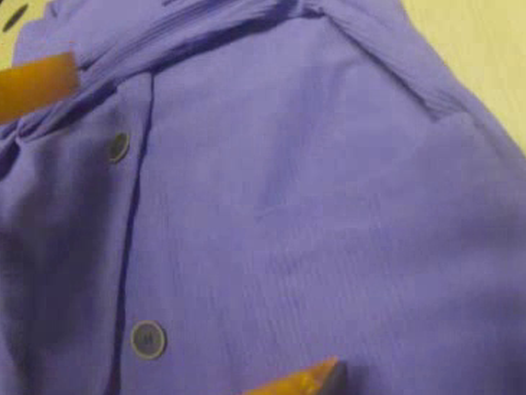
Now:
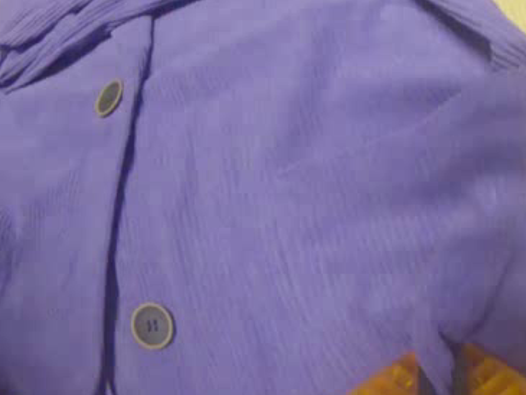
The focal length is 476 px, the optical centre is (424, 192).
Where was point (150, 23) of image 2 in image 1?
[150, 79]
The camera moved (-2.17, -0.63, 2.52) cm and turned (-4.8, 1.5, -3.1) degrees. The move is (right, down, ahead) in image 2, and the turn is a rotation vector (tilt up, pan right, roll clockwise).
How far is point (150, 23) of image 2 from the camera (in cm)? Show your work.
Match in image 1: (150, 79)
Lens distortion: too large to triangulate
Depth by eye ~ 18.5 cm
